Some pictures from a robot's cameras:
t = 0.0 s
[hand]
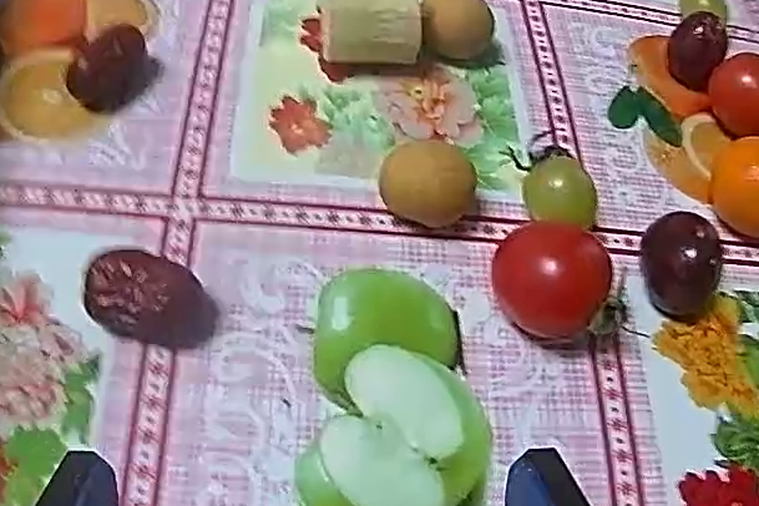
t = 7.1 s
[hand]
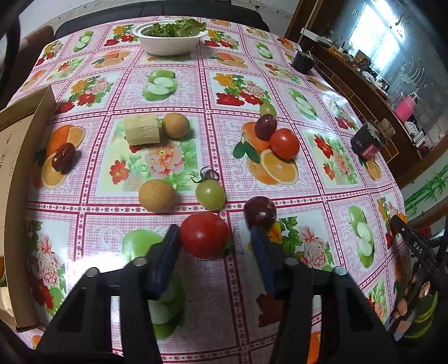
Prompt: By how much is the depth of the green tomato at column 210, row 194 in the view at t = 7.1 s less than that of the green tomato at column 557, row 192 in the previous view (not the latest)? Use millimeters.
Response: 89

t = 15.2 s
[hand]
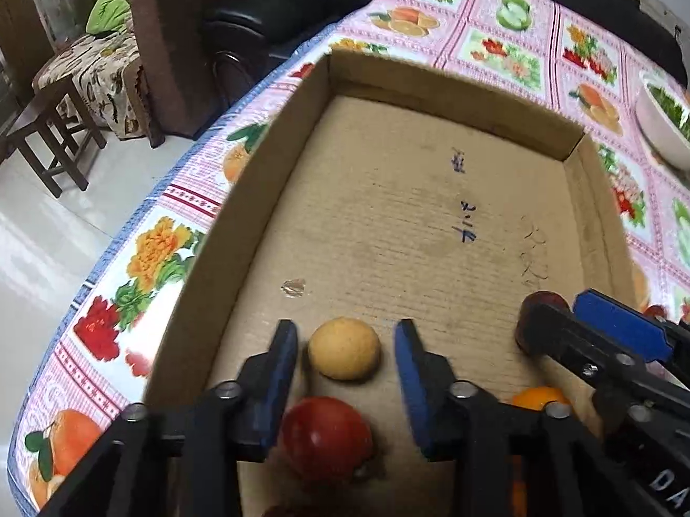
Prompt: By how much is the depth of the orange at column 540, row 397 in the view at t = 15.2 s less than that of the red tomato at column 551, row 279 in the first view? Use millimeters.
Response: 88

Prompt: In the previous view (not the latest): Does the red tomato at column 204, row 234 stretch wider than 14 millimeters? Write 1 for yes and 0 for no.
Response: 1

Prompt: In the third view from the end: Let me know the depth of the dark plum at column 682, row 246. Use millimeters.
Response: 202

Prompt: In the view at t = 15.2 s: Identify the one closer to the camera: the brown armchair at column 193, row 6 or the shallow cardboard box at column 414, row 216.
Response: shallow cardboard box

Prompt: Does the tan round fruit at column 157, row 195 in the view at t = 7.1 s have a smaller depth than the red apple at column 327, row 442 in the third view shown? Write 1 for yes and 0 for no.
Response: 0

